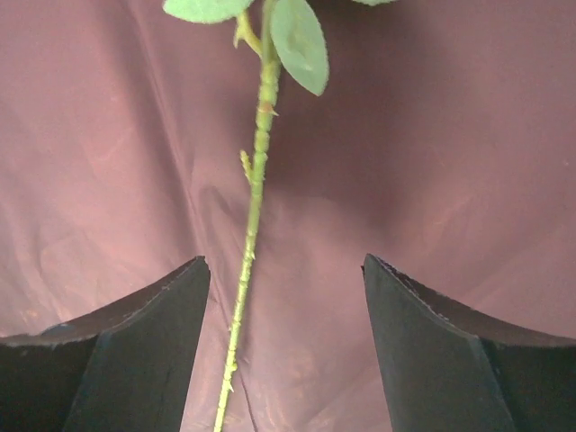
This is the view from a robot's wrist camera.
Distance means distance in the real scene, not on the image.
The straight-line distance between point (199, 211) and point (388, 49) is 11 centimeters.
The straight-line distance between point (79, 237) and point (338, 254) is 14 centimeters.
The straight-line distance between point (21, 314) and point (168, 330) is 19 centimeters.
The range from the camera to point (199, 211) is 18 centimeters.
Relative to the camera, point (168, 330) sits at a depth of 10 centimeters.
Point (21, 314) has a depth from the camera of 23 centimeters.
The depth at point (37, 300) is 22 centimeters.
